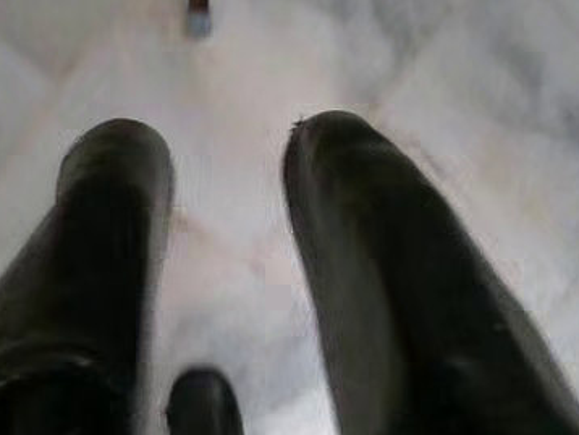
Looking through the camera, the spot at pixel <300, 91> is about 66.4 cm away.
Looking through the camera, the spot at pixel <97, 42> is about 64.6 cm away.
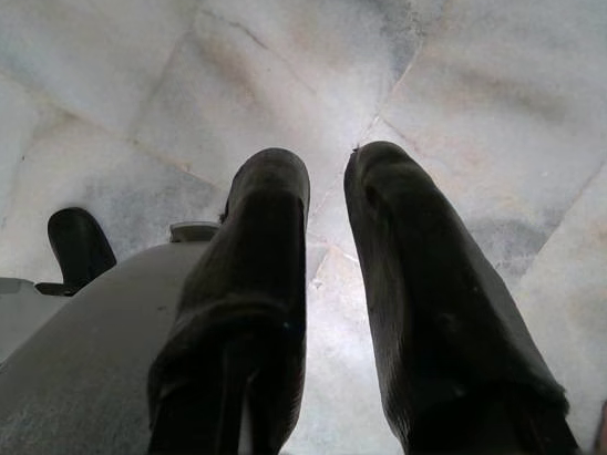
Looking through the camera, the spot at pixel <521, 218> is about 65.5 cm away.
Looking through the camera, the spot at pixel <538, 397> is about 8.2 cm away.
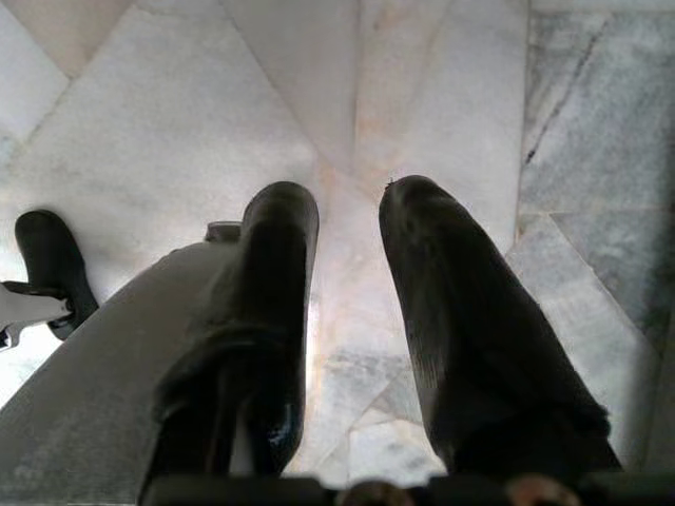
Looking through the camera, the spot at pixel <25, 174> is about 57.7 cm away.
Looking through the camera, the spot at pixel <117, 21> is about 55.3 cm away.
